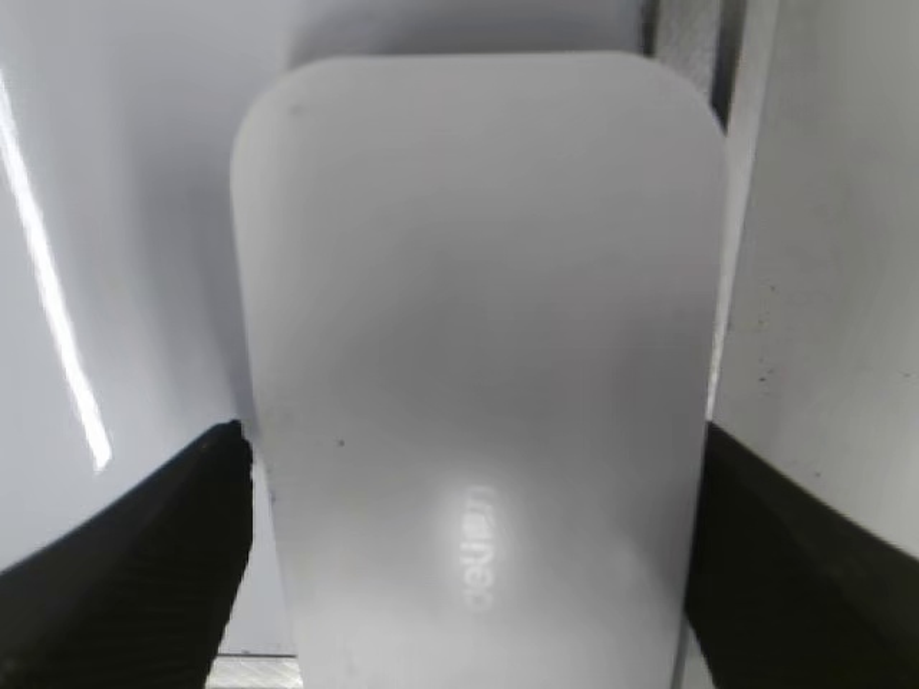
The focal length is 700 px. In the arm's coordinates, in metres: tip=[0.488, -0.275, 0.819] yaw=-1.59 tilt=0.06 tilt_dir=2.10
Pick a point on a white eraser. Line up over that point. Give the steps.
White eraser: at (476, 359)
Going straight down, the gripper lands at: (455, 466)
Error right in the image: about 0.003 m
Error up in the image: about 0.029 m
Image right, in the arm's axes = (cos(yaw), sin(yaw)) = (cos(-1.59), sin(-1.59)) = (-0.019, -1.000)
Image up, in the arm's axes = (-sin(yaw), cos(yaw)) = (1.000, -0.019)
Move = error right * image right + error up * image up = 0.003 * (-0.019, -1.000) + 0.029 * (1.000, -0.019) = (0.029, -0.004) m
Target = tip + move = (0.488, -0.275) + (0.029, -0.004) = (0.517, -0.279) m
Length of the move = sqrt(0.029^2 + (-0.004)^2) = 0.029 m
Lined up to begin with (within 0.02 m)? 0.029 >= 0.02, so no
